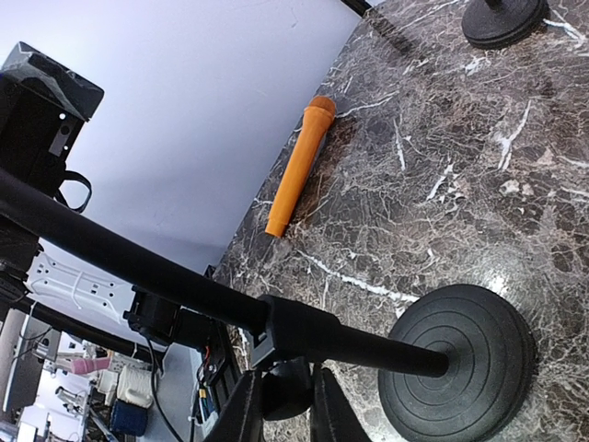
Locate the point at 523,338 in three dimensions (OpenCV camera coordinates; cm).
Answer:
(13.3, 6.5, 13.3)

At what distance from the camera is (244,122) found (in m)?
0.635

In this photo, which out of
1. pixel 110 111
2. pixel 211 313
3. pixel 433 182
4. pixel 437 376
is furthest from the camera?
pixel 110 111

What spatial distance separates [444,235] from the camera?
0.749 ft

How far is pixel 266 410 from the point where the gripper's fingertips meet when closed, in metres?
0.026

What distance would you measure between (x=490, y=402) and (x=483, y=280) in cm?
8.4

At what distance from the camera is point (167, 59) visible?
21.68 inches

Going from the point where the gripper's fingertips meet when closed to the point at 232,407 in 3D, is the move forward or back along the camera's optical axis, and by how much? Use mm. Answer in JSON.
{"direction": "back", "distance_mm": 23}

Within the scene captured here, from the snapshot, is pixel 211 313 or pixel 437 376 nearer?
pixel 211 313

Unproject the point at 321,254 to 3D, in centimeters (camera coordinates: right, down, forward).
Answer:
(4.1, 3.8, 36.2)

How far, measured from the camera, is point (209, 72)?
1.918 ft

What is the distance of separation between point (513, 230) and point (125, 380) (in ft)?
2.653

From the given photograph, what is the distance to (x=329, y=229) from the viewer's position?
37.1 cm

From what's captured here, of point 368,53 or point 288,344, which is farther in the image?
point 368,53

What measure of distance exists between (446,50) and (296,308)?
0.368 meters

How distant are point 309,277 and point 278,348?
0.893ft

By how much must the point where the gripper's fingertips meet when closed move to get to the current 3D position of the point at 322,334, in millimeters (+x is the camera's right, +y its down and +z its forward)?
(12, -13, 9)

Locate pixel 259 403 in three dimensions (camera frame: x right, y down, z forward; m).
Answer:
(-0.007, 0.048, 0.073)

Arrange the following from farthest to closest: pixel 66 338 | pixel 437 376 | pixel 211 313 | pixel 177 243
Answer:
pixel 66 338, pixel 177 243, pixel 437 376, pixel 211 313

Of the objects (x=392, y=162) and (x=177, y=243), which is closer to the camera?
(x=392, y=162)

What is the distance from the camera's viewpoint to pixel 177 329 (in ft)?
1.529

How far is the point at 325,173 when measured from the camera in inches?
17.26

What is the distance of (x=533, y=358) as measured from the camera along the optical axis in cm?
12.8

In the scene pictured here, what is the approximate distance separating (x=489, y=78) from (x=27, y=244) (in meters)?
0.383

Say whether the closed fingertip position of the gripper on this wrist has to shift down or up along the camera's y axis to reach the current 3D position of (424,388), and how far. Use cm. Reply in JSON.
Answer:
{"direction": "down", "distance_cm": 5.4}

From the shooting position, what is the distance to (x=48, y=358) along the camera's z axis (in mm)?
688
